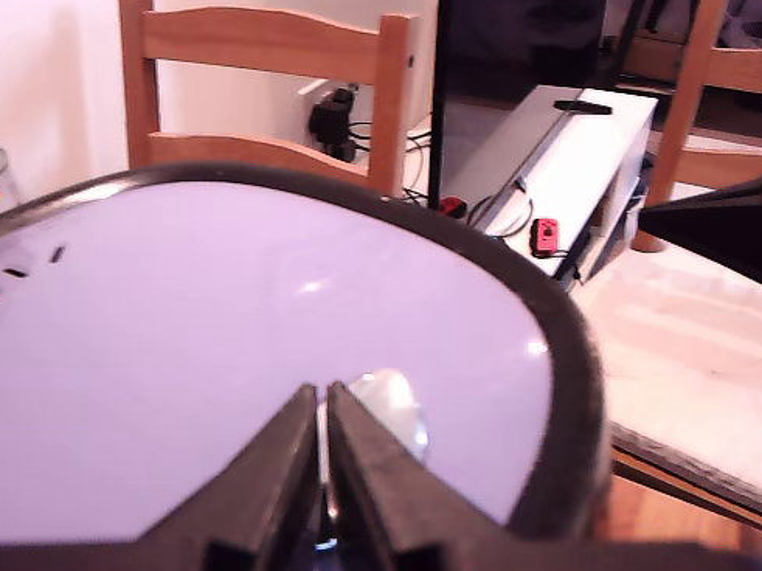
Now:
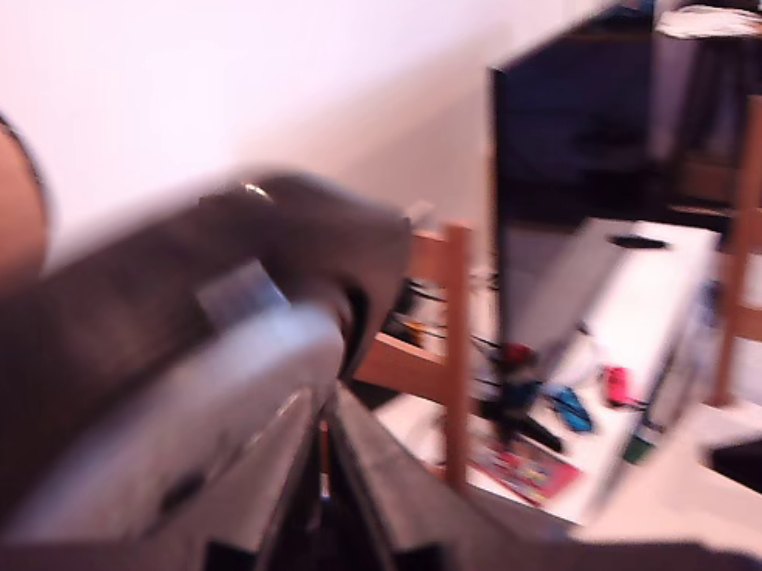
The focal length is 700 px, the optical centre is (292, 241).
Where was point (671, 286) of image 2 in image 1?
[608, 149]
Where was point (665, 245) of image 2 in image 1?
[606, 111]
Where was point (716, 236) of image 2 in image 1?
[657, 106]
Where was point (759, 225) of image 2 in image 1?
[714, 64]
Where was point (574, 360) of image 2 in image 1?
[504, 212]
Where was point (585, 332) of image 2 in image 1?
[517, 188]
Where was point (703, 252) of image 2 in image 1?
[644, 120]
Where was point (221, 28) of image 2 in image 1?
out of view
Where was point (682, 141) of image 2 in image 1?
[635, 17]
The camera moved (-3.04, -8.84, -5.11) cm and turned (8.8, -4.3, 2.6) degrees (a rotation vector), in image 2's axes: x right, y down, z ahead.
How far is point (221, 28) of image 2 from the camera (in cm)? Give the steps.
Match in image 1: out of view, so can't triangulate
Estimated depth: about 86.7 cm
